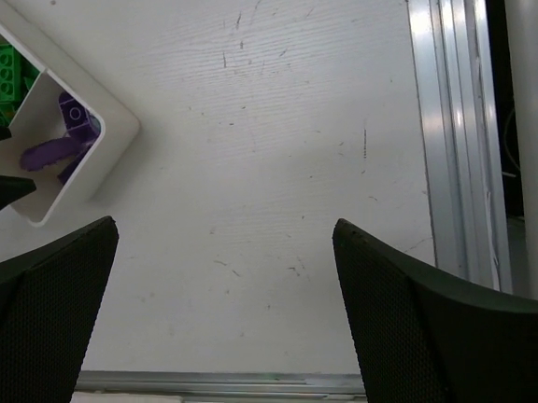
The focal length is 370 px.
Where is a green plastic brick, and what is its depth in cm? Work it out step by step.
Location: (6, 57)
Edge pixels: (6, 44), (7, 102)
Span in pixels = √((7 - 6)² + (102 - 44)²) = 58 px
Real span ≈ 6.5 cm
Distance from the camera = focal length · real span / span in pixels = 370 · 6.5 / 58 = 41.5 cm
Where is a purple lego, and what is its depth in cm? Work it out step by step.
Location: (55, 150)
Edge pixels: (19, 165), (77, 141)
Span in pixels = √((77 - 19)² + (165 - 141)²) = 63 px
Real span ≈ 6.8 cm
Distance from the camera = focal length · real span / span in pixels = 370 · 6.8 / 63 = 39.9 cm
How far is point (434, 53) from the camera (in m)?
0.352
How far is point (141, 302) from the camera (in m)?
0.466
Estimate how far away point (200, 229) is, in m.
0.432
